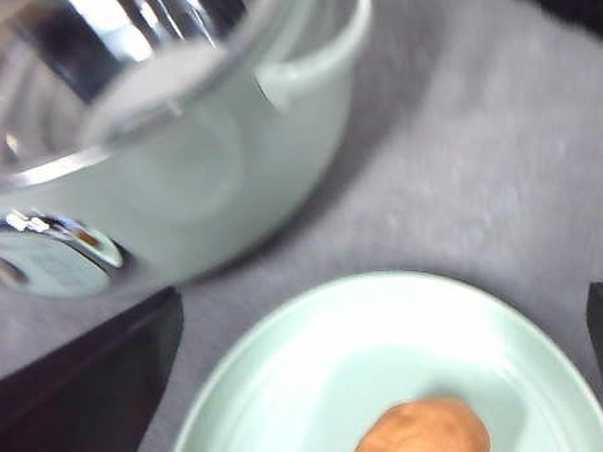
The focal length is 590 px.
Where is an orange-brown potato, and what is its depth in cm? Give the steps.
Location: (433, 439)
Edges: (363, 438), (488, 438)
Span in pixels = 488 - 363 = 125 px
Actual span: about 5.2 cm
Distance = focal length * actual span / span in pixels = 590 * 5.2 / 125 = 24.5 cm
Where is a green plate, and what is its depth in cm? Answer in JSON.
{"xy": [369, 342], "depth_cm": 30.3}
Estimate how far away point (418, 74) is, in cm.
39.2
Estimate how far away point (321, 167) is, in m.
0.327
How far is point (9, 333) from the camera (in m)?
0.343
